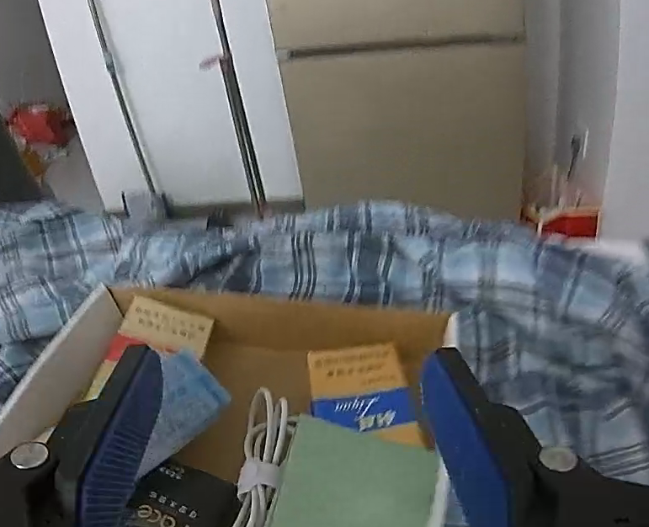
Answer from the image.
The surface at [621, 407] is how far from the surface at [542, 359]?
a. 272 millimetres b. 129 millimetres c. 576 millimetres d. 61 millimetres
-> d
whats closer to the camera the surface at [420, 471] or the surface at [343, 23]
a. the surface at [420, 471] b. the surface at [343, 23]
-> a
Determine the distance from the surface at [343, 23] to the surface at [420, 471].
a. 530 millimetres b. 942 millimetres
-> b
